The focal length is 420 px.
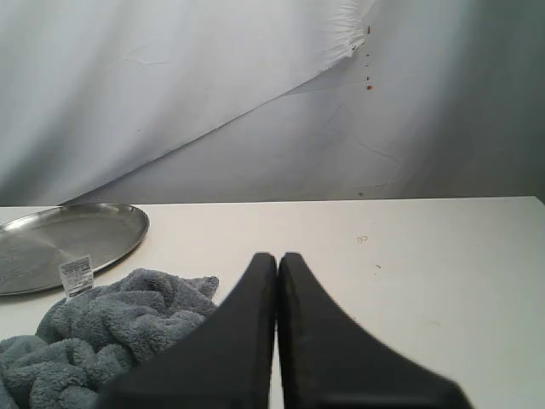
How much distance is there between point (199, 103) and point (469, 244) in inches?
23.26

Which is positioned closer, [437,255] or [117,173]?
[437,255]

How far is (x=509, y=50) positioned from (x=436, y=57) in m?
0.14

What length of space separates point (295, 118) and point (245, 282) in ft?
2.72

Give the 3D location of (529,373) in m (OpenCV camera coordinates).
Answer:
(0.215, 0.155, 0.352)

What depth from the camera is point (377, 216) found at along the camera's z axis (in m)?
0.64

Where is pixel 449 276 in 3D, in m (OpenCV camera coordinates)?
(0.206, 0.103, 0.490)

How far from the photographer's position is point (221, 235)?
617 millimetres

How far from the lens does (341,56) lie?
854 millimetres

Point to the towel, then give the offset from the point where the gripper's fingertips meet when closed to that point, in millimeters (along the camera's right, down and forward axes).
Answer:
(102,328), offset (-143, 84, 233)

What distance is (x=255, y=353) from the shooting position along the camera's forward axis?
0.07 metres

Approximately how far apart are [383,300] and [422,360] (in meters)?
0.09

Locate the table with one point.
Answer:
(362, 239)

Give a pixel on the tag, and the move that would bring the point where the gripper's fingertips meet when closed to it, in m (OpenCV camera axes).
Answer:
(75,274), offset (-0.202, 0.056, 0.312)

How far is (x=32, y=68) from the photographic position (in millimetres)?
851

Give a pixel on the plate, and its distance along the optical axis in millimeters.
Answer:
[60, 242], 629 millimeters

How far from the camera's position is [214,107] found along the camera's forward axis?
89.6cm

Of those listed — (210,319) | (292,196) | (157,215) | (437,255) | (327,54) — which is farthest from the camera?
(292,196)

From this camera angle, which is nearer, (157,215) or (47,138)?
(157,215)

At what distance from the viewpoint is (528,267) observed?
0.50 m

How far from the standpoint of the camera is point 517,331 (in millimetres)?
400
